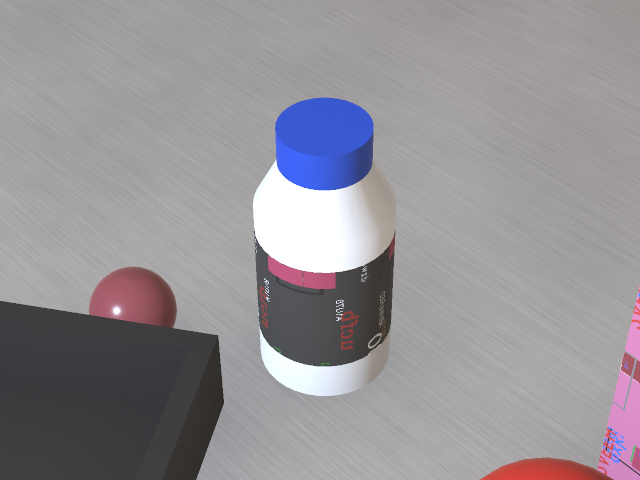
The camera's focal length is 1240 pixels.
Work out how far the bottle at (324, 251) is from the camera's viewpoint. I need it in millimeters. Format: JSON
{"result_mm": 380}
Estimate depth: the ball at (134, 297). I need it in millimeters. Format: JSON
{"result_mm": 421}
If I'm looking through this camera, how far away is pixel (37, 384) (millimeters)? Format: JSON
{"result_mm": 426}
